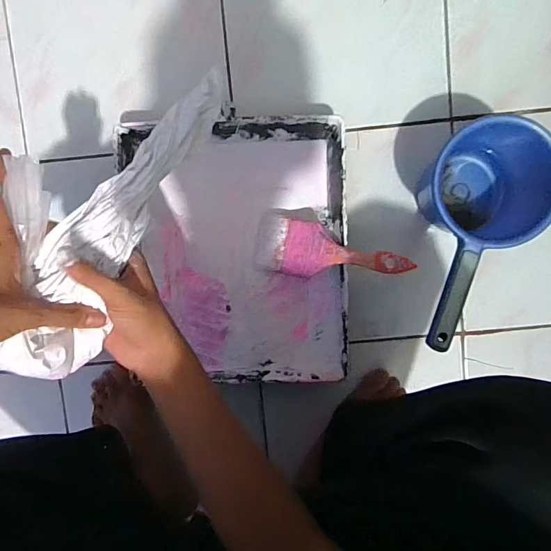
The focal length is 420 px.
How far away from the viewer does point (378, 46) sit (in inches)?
22.34

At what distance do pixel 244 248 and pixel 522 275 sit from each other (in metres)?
0.409

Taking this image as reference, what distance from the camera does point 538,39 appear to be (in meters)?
0.557

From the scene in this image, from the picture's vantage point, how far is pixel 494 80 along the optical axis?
1.875ft

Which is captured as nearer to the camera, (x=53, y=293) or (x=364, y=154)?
(x=53, y=293)

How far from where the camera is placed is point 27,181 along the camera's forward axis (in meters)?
0.337

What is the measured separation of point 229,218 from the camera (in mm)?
575

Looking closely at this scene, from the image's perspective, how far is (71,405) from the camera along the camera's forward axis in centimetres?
62.1

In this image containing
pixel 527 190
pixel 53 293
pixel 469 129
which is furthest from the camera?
pixel 527 190

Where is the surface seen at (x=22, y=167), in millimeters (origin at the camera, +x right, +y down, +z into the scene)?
(-203, -87, 335)

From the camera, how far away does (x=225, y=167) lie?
568 mm

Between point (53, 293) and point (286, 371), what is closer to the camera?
point (53, 293)

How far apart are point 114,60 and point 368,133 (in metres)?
0.365

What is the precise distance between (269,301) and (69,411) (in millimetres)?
346

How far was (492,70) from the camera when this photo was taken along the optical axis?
571 millimetres

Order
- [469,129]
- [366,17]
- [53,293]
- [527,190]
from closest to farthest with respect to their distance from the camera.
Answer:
[53,293] < [469,129] < [527,190] < [366,17]

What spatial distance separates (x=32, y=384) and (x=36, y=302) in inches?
14.80

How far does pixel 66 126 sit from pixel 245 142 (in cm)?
25.6

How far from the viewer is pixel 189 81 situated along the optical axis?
0.572 meters

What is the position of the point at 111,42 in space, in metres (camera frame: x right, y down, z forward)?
(-0.225, -0.321, 0.572)

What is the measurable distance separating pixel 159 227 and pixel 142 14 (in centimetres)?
29.0

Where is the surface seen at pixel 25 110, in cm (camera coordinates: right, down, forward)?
(-35.0, -23.1, 58.3)

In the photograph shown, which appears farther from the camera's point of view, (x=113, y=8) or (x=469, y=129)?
(x=113, y=8)
